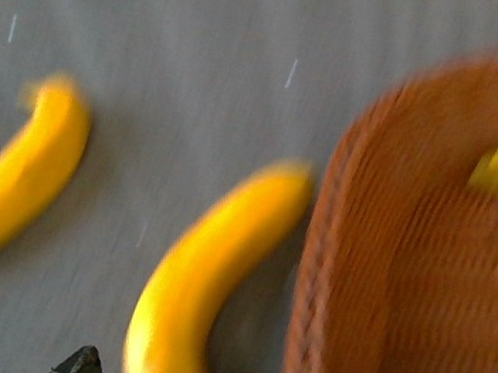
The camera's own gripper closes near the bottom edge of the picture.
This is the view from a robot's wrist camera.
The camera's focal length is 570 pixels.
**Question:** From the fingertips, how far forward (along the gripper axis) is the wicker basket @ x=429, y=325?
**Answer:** 16.1 cm

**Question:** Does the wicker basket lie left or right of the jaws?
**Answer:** Right

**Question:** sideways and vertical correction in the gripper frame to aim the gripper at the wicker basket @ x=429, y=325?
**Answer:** 6.5 cm to the right, 12.0 cm down

